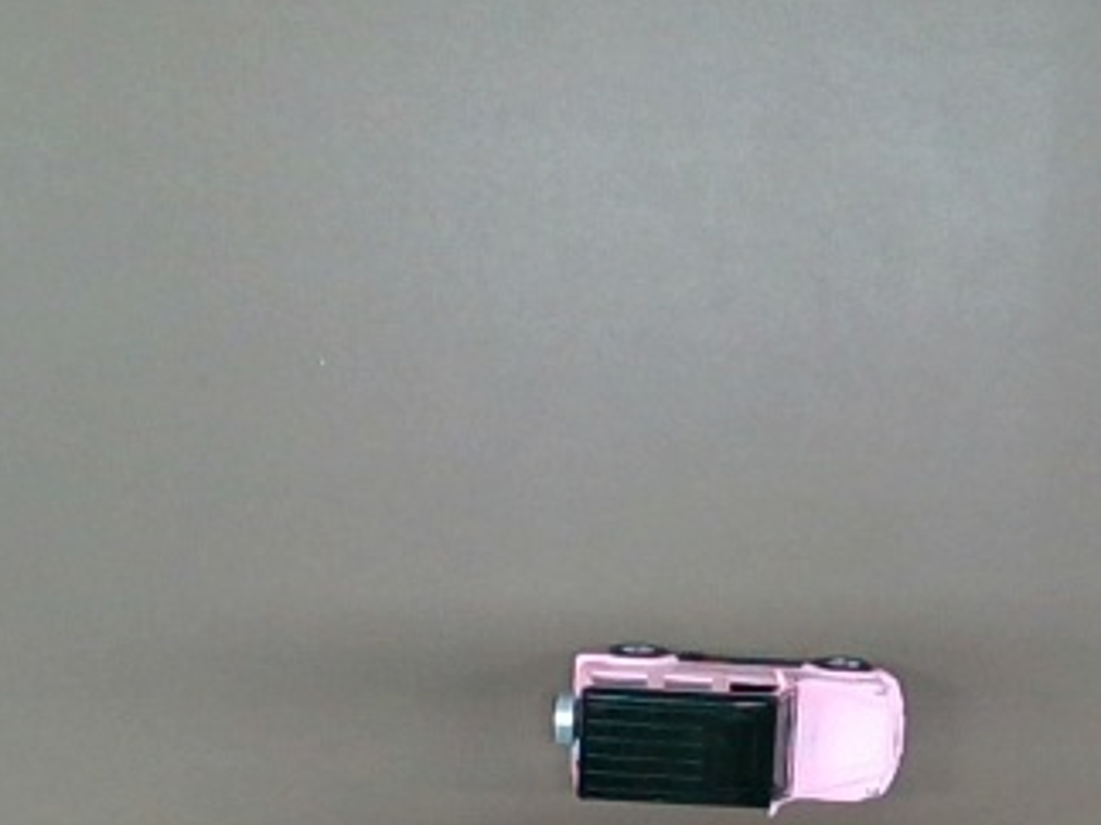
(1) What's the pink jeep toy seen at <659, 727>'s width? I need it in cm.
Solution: I'd say 5.2 centimetres.
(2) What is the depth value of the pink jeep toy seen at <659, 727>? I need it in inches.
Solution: It's roughly 18.4 inches from the lens.
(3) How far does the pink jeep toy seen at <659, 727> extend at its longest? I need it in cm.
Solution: It measures roughly 12.7 centimetres.
